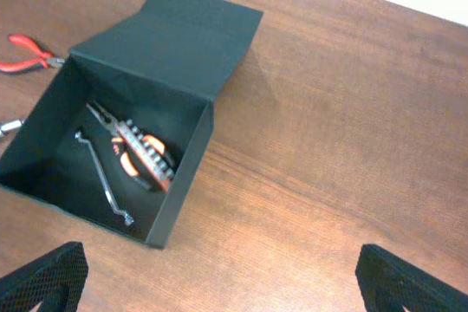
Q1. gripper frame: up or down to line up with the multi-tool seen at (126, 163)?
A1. Down.

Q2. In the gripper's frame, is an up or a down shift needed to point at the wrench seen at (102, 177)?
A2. Down.

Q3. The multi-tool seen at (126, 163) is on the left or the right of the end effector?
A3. Left.

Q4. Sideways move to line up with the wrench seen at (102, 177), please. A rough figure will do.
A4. 16 centimetres left.

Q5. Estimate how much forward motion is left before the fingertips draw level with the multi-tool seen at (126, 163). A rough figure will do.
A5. 26 centimetres.

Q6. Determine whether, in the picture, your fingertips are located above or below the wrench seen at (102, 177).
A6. Below.

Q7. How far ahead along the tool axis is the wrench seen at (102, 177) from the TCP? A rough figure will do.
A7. 26 centimetres.

